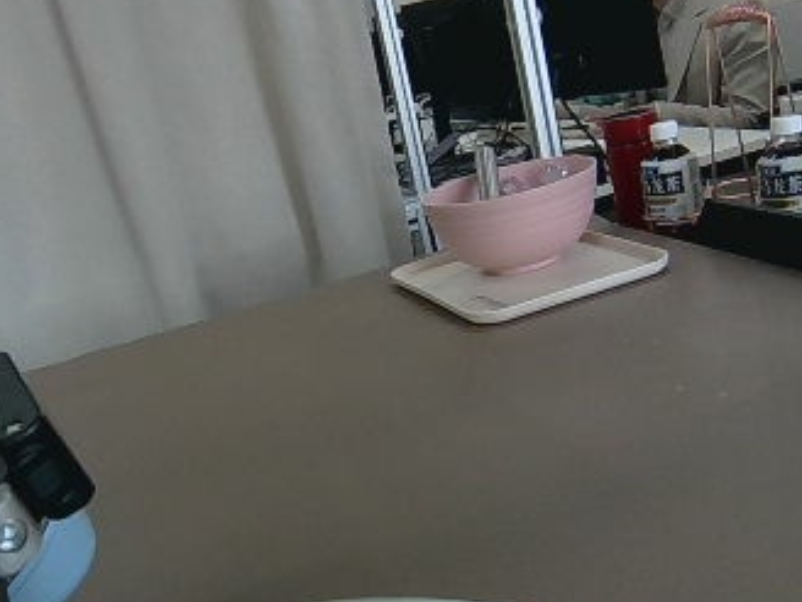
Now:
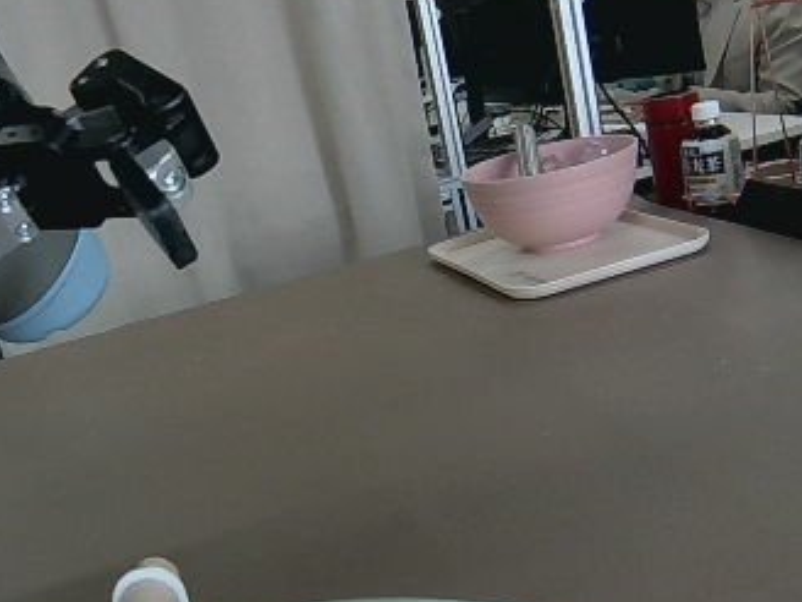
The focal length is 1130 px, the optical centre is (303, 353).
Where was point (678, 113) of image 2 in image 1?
[637, 133]
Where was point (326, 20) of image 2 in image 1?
[288, 41]
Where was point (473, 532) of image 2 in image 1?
[429, 571]
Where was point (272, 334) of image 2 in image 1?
[233, 361]
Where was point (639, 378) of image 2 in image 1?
[598, 406]
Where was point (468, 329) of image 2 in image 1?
[429, 355]
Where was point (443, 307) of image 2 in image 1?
[405, 332]
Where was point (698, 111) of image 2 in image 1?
[657, 131]
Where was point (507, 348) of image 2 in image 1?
[467, 376]
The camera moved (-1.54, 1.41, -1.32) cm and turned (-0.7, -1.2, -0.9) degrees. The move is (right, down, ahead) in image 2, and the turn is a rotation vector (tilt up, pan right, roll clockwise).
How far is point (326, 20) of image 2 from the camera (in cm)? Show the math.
In image 1: (288, 41)
Lens distortion: small
Without the rotation = (288, 41) rotated by (0.7, 1.2, 0.9) degrees = (317, 26)
Disparity in x = 317 - 326 = -9 px, too small to triangulate
Estimated depth ≈ 194.9 cm
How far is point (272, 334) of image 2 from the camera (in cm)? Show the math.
In image 1: (233, 361)
Lens distortion: small
Without the rotation = (233, 361) rotated by (0.7, 1.2, 0.9) degrees = (257, 346)
Disparity in x = 257 - 272 = -15 px
Pixels from centre = 257 - 303 = -46 px
Depth = (focal length · move right - pixels from centre · move ahead) / disparity = (1130 · (-1.54) - (-46) · (-1.32)) / (-15) = (-1740.2 - 60.72) / (-15) = -1800.92 / (-15) = 120.1 cm
